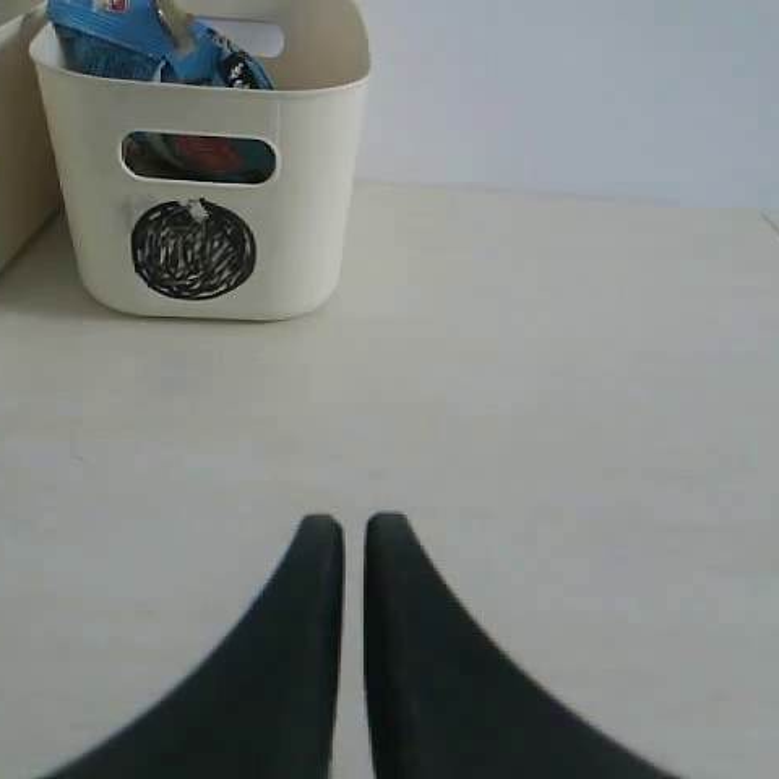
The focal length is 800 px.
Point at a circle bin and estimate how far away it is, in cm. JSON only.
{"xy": [273, 263], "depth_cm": 45.5}
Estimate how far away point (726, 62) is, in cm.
59.7
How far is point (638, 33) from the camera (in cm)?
58.6
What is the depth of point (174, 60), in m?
0.440
